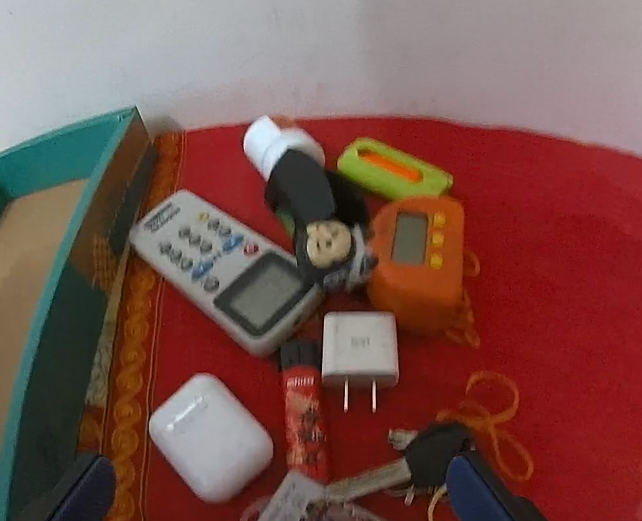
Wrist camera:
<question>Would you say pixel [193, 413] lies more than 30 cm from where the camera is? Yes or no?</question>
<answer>no</answer>
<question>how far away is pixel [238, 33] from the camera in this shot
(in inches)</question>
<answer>10.6 in</answer>
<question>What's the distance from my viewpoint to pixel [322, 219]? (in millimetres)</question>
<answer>206 mm</answer>
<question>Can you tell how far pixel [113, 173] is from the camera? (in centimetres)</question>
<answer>24.6 cm</answer>
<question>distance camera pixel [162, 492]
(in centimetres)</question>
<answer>15.9 cm</answer>
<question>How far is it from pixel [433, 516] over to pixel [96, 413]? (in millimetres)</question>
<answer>181 mm</answer>
